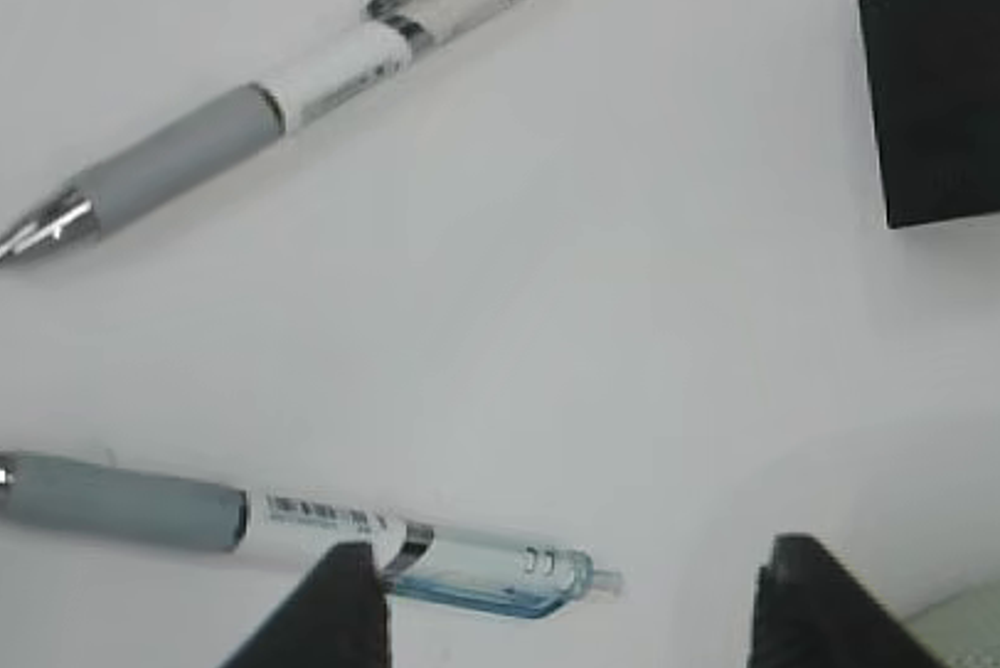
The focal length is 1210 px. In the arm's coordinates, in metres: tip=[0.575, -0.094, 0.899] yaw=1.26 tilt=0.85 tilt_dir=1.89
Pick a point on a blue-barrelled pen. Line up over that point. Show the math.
Blue-barrelled pen: pixel (242, 511)
Where the gripper would land: (104, 491)
Offset right in the image ≈ 0.024 m
Offset up in the image ≈ -0.006 m
Image right, in the arm's axes = (cos(yaw), sin(yaw)) = (cos(1.26), sin(1.26)) = (0.306, 0.952)
Image up, in the arm's axes = (-sin(yaw), cos(yaw)) = (-0.952, 0.306)
Move = offset right × image right + offset up × image up = 0.024 × (0.306, 0.952) + (-0.006) × (-0.952, 0.306) = (0.013, 0.021) m
Target = tip + move = (0.575, -0.094) + (0.013, 0.021) = (0.588, -0.073) m
Length of the move = √(0.013² + 0.021²) = 0.025 m
Lined up already (within 0.02 m)? 0.025 ≥ 0.02, so no
